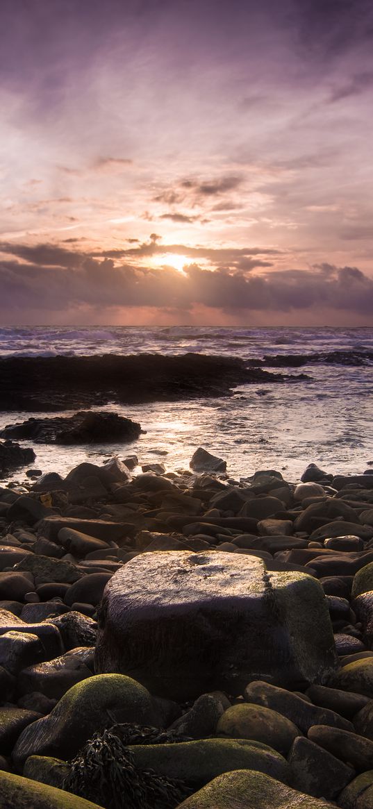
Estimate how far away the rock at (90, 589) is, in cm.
383.6
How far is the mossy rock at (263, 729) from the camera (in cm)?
224.6
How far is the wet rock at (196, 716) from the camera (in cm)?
239.3
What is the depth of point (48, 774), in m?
2.12
